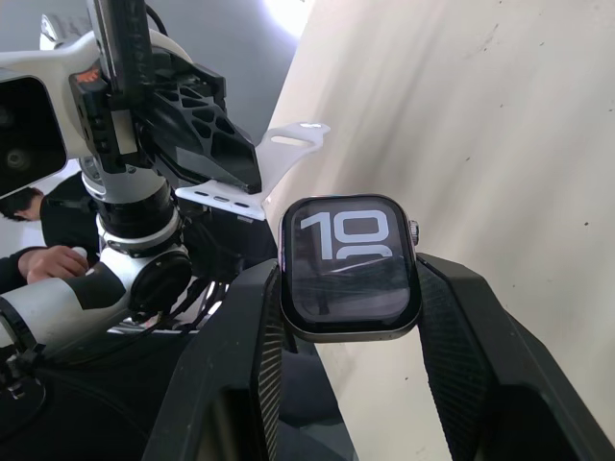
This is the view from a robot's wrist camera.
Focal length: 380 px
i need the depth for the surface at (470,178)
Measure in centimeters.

It's roughly 19.1 centimeters from the lens.

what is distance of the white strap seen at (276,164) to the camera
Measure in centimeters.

Estimated at 13.6 centimeters.

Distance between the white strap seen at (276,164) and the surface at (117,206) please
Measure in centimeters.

Roughly 18.8 centimeters.

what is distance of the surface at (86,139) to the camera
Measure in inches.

6.3 inches from the camera.

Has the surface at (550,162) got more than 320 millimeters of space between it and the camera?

Nope.

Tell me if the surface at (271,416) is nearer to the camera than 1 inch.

Nope.

